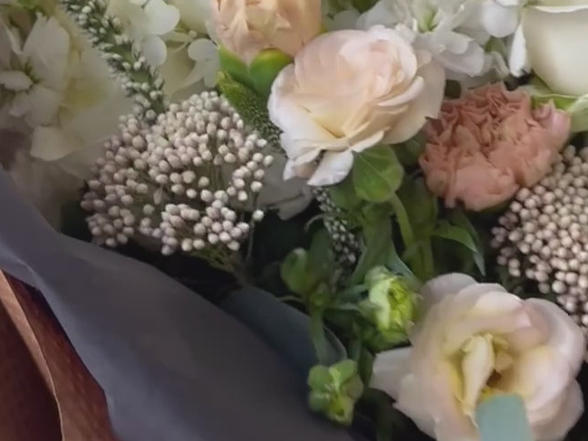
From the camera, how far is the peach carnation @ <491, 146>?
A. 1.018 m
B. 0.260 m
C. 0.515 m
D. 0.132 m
C
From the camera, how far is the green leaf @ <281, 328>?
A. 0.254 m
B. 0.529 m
B
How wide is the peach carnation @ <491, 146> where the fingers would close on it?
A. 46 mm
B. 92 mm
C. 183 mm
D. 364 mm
A
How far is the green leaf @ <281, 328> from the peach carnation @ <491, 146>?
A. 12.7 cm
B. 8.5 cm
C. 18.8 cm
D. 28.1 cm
B
